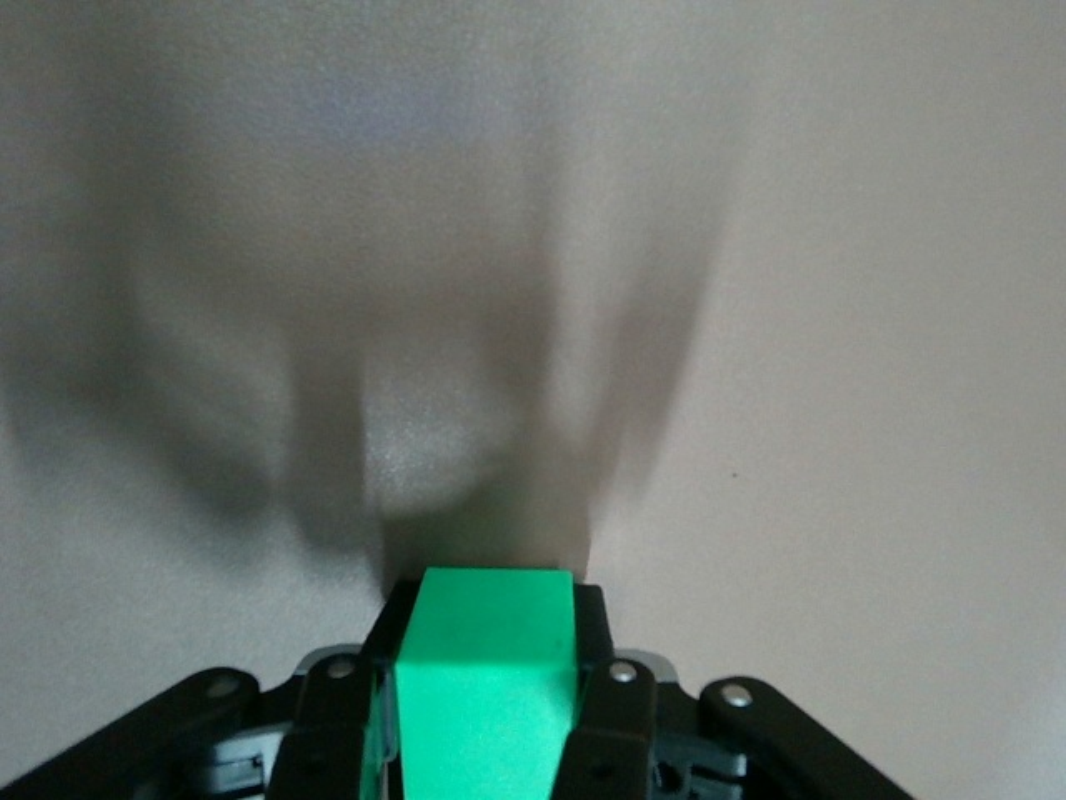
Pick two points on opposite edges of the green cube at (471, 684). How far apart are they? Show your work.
Real size: about 3.4 cm
Edges: (395, 684), (577, 684)
Apparent size = 577 - 395 = 182 px
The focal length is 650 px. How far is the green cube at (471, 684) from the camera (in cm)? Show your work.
Distance = focal length * real size / apparent size = 650 * 3.4 / 182 = 12.1 cm
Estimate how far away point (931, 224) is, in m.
0.14
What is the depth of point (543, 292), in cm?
13.4
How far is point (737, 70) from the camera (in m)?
0.12
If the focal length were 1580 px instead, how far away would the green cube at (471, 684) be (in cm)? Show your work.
Distance = focal length * real size / apparent size = 1580 * 3.4 / 182 = 29.5 cm
